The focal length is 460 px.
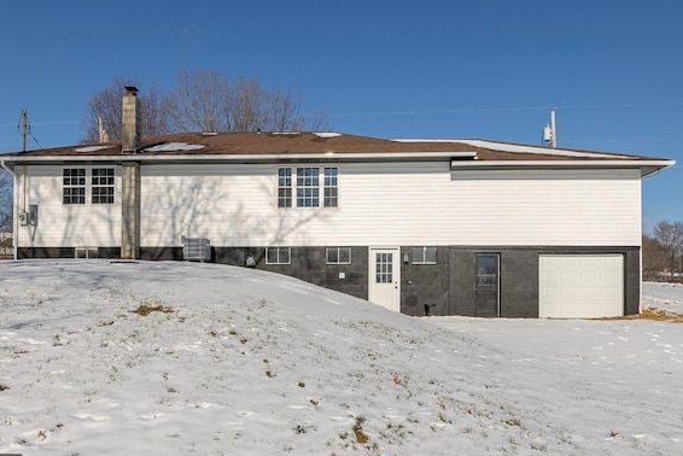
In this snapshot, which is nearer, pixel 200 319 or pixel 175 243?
pixel 200 319

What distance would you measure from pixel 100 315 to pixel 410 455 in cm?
541

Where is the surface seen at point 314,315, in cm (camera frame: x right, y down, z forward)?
(-57, 183, 964)

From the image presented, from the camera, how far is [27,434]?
4.06m

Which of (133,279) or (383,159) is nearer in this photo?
(133,279)

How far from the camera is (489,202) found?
1694 cm

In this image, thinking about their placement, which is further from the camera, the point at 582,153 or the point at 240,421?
the point at 582,153

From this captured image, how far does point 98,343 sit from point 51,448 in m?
2.46

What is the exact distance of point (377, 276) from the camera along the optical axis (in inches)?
662

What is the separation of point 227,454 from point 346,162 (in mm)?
13481

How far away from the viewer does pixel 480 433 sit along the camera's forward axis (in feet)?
17.4

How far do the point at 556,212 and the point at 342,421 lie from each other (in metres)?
14.5

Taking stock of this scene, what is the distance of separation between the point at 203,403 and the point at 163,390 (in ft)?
1.78

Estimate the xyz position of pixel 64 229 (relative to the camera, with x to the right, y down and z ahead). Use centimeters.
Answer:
(-1025, 6, 1666)

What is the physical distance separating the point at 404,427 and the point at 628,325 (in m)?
13.3

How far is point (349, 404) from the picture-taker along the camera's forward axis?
5480mm

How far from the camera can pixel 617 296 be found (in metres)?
17.1

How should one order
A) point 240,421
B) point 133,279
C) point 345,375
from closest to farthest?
point 240,421, point 345,375, point 133,279

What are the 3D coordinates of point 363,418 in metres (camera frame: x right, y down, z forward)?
(0.25, 2.13, 5.19)

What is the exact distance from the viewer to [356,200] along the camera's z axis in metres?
16.9

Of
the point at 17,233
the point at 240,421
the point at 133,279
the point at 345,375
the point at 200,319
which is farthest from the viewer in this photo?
the point at 17,233

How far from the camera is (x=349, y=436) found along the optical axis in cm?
474

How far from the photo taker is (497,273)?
17037 millimetres
